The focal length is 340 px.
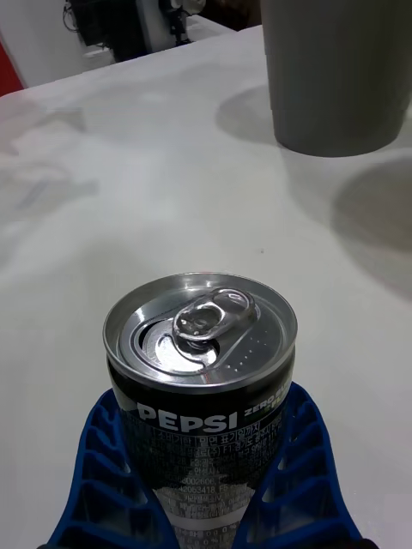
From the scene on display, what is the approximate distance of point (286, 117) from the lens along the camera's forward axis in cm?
39.0

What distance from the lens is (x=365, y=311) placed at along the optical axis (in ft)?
0.795

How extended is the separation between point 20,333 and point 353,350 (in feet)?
0.842

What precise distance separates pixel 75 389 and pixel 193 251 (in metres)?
0.152

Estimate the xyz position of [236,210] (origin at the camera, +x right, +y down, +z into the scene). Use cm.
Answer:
(3.5, -6.8, 34.8)

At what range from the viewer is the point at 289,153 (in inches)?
15.97

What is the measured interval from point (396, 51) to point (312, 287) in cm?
24.0

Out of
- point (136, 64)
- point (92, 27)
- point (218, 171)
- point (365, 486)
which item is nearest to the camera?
point (365, 486)

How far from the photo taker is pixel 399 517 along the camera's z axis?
16.1 cm

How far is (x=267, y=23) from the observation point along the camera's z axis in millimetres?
341

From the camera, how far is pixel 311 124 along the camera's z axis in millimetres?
372

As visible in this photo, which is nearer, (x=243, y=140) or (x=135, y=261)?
(x=135, y=261)

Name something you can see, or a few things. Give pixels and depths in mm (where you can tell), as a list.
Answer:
- can (202, 369)
- gray bin (339, 78): 327 mm

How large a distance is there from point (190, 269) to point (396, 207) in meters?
0.200

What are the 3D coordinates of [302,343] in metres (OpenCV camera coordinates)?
(0.069, 0.046, 0.233)

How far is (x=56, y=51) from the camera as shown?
2.181 meters

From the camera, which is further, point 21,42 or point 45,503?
point 21,42

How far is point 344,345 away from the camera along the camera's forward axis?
227 mm
